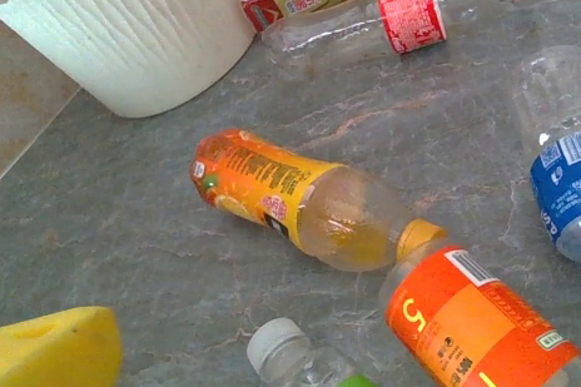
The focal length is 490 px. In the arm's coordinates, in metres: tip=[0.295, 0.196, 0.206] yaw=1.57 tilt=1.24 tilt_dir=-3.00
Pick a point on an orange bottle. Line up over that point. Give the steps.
Orange bottle: pixel (482, 332)
Where the gripper would land: below the image
Offset right in the image ≈ 0.004 m
Offset up in the image ≈ 0.050 m
Image right, in the arm's axes = (cos(yaw), sin(yaw)) = (cos(1.57), sin(1.57)) = (0.001, 1.000)
Image up, in the arm's axes = (-sin(yaw), cos(yaw)) = (-1.000, 0.001)
Move = offset right × image right + offset up × image up = 0.004 × (0.001, 1.000) + 0.050 × (-1.000, 0.001) = (-0.050, 0.004) m
New position = tip + move = (0.295, 0.196) + (-0.050, 0.004) = (0.245, 0.200) m
Distance to move = √((-0.050)² + 0.004²) = 0.050 m
Lined up before the move (within 0.02 m)? 0.050 ≥ 0.02, so no
